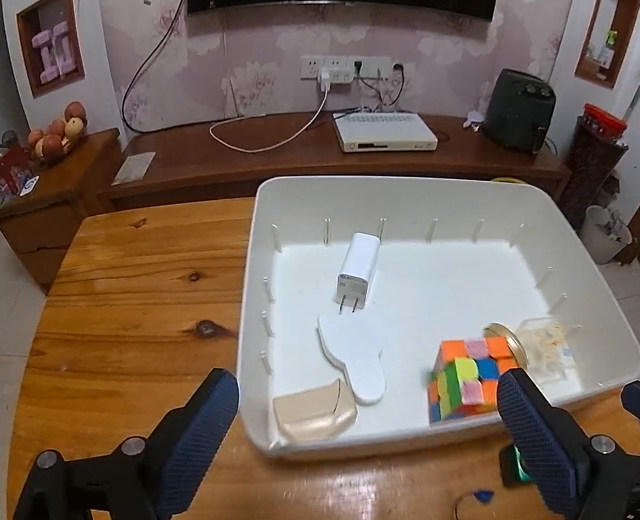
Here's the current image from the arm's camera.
distance between the beige case located at x=313, y=411 and the colour cube located at x=468, y=380 (centimetres) ... 11
nearer item, the beige case located at x=313, y=411 vs the white charger located at x=358, y=267 ... beige case
the spot at x=145, y=415 to the white bin located at x=613, y=306 straight line (centimetres) ... 40
farther object (the spot at x=390, y=145 | the colour cube located at x=468, y=380) ... spot at x=390, y=145
which farther the spot at x=115, y=66 vs the white bin located at x=613, y=306 ... spot at x=115, y=66
farther from lens, the spot at x=334, y=261 or the spot at x=244, y=172 ... spot at x=244, y=172
